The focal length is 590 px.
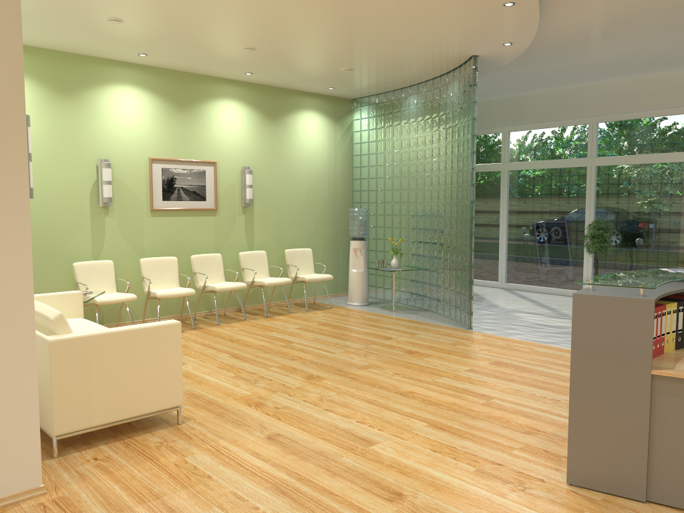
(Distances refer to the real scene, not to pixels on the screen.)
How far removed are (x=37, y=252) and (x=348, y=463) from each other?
5053 mm

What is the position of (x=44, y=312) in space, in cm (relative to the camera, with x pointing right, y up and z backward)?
(-192, -36, -382)

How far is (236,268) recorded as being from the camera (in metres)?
8.73

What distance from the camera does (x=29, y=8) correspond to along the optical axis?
214 inches

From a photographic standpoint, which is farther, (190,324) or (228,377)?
(190,324)

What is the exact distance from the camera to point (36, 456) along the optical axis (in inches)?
125

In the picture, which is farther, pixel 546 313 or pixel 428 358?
pixel 546 313

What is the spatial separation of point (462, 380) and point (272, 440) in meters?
2.05

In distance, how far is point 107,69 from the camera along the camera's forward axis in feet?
23.9

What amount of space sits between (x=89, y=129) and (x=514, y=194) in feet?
23.8

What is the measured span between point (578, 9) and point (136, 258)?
5886 millimetres

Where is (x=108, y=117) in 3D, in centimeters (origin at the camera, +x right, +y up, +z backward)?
(-289, 172, -734)

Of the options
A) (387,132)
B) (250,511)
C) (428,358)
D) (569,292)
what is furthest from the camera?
(569,292)

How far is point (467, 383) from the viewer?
520 cm

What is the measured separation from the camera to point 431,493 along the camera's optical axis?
3.20m

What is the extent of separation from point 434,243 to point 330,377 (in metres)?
3.72

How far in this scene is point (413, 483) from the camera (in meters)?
3.32

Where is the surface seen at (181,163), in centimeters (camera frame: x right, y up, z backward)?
(-218, 125, -803)

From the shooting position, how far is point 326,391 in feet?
16.2

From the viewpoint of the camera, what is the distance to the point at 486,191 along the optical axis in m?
11.3

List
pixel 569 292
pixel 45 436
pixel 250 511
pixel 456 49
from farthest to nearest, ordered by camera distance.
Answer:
pixel 569 292 > pixel 456 49 > pixel 45 436 > pixel 250 511

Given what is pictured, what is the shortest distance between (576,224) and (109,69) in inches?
298

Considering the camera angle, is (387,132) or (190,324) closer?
(190,324)
